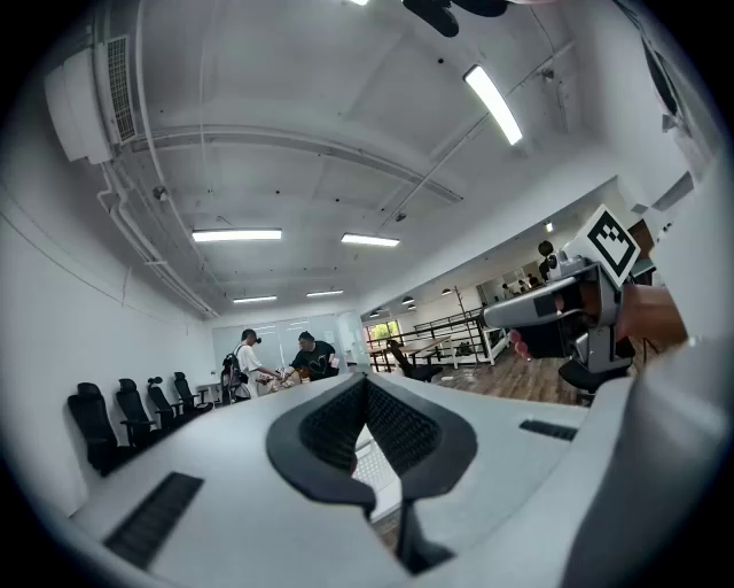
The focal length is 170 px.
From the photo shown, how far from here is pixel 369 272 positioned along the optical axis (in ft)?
20.436

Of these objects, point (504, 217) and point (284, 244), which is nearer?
point (504, 217)

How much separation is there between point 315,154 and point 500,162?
10.990 ft

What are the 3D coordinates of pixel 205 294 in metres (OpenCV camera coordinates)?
(-4.660, 0.124, 3.924)

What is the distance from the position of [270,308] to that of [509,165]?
731.4 cm

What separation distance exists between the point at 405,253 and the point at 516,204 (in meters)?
2.974

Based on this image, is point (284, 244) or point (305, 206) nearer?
point (305, 206)

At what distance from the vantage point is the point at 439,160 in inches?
89.98

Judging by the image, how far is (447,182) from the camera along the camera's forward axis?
9.162ft

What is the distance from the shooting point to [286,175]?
6.854ft

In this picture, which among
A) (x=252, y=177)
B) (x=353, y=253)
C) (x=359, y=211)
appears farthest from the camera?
(x=353, y=253)

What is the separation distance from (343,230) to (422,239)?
2024 millimetres

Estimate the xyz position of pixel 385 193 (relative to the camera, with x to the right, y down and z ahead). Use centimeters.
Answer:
(34.6, -182.3, 300.2)

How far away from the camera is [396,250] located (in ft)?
16.726

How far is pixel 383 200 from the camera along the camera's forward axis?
10.388ft

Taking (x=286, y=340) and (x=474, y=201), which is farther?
(x=286, y=340)

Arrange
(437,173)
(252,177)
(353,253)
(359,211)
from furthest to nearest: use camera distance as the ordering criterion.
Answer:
(353,253), (359,211), (437,173), (252,177)

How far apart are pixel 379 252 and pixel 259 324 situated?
4497 millimetres

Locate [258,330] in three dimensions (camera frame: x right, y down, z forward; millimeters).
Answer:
(-3483, 1278, 4942)

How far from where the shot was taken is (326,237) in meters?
3.917

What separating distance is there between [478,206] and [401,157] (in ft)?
6.415

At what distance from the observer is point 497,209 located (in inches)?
105.58

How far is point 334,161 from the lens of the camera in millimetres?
2106
